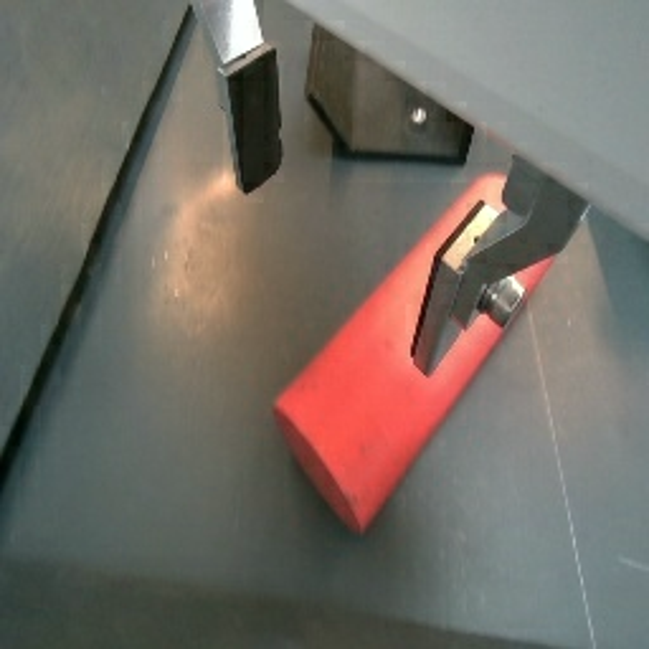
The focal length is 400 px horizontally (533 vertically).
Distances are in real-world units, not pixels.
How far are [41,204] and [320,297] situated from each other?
15.8cm

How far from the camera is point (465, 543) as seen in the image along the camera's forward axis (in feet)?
0.539

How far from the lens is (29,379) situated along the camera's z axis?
0.625 ft

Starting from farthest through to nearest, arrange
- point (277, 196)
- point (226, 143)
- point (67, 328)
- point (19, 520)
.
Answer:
point (226, 143)
point (277, 196)
point (67, 328)
point (19, 520)

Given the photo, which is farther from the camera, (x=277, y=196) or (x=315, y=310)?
(x=277, y=196)

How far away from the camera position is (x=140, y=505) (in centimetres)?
17.4

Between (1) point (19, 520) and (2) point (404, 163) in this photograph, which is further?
(2) point (404, 163)

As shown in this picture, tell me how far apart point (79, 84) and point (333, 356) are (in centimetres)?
21.9

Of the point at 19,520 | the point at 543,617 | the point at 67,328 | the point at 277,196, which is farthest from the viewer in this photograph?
the point at 277,196

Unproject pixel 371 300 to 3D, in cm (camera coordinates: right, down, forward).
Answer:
(2.5, -0.8, 18.4)

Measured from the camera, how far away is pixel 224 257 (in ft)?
0.769

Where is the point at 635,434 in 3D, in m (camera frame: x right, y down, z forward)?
(0.148, 0.039, 0.182)

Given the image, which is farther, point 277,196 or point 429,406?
point 277,196

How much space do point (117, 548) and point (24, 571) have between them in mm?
34

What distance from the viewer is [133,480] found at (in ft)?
0.587

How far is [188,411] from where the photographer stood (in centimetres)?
19.3

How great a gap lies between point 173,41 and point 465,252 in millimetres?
312

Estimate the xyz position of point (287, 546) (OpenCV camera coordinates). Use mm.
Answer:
(-12, 70, 166)

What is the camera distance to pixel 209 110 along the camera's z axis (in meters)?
0.296

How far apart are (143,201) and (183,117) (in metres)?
0.068

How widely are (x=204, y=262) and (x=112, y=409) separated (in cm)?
7.9

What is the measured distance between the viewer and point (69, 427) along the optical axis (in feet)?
0.626

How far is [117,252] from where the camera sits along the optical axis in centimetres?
23.8
